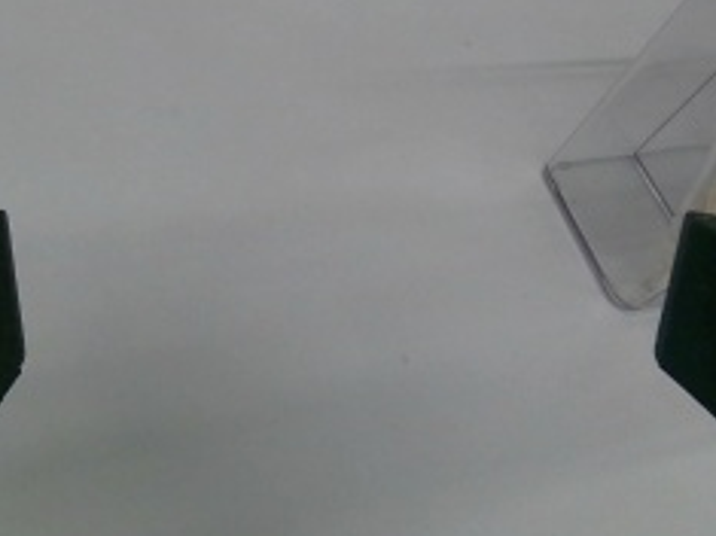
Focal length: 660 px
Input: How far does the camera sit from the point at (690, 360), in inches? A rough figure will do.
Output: 4
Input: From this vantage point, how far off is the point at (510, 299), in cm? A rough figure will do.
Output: 21
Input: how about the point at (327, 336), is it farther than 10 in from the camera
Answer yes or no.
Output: no
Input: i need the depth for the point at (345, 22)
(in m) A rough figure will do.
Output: 0.25
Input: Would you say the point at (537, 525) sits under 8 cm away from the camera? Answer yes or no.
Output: no
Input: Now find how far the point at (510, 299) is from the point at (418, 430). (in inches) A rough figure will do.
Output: 2
